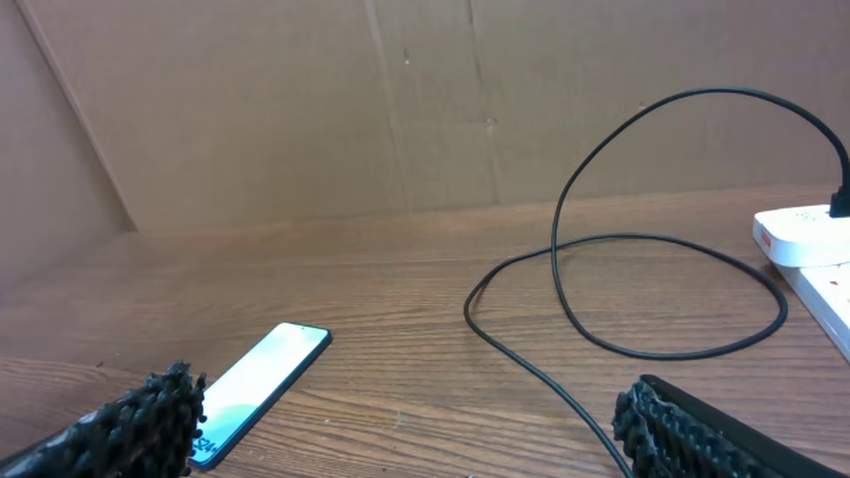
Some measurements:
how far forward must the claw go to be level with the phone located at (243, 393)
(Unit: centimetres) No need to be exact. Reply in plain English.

For the fingertips to be even with the phone located at (243, 393), the arm must advance 21 cm.

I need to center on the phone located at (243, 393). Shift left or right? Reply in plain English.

The phone located at (243, 393) lies to the gripper's left.

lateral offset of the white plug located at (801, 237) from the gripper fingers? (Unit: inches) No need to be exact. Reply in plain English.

The lateral offset of the white plug located at (801, 237) from the gripper fingertips is 12 in to the right.

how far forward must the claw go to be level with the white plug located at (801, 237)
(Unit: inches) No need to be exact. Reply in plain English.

Depth-wise, along the approach, the white plug located at (801, 237) lies in front of the fingers by 9 in.

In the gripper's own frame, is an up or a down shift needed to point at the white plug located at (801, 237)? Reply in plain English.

In the gripper's own frame, the vertical direction toward the white plug located at (801, 237) is down.

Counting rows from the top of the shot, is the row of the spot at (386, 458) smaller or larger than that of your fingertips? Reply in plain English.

The row number is larger for the spot at (386, 458).

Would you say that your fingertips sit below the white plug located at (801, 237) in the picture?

Yes.

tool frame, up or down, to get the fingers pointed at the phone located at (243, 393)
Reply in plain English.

In the tool frame, the vertical direction toward the phone located at (243, 393) is down.

